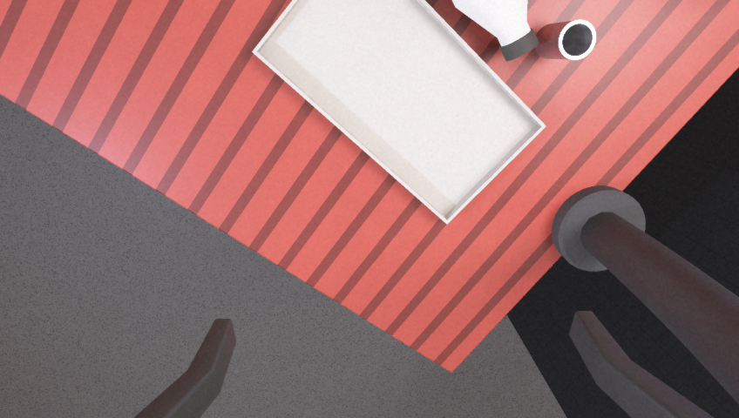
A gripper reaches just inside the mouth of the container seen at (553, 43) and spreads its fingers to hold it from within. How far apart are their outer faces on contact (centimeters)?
about 2.5 centimeters
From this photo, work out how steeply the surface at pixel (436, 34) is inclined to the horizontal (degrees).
about 0 deg
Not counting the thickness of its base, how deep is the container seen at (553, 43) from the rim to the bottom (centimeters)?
about 5.0 centimeters
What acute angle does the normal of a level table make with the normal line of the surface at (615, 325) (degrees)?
about 90 deg
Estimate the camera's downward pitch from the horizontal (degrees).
about 71 deg
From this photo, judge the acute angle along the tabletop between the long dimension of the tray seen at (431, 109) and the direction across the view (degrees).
about 42 deg
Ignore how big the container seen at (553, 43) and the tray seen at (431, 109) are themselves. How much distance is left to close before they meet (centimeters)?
about 4.1 centimeters
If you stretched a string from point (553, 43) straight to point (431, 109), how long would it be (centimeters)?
about 11.7 centimeters
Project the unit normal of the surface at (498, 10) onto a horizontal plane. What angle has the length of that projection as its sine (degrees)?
about 36 deg
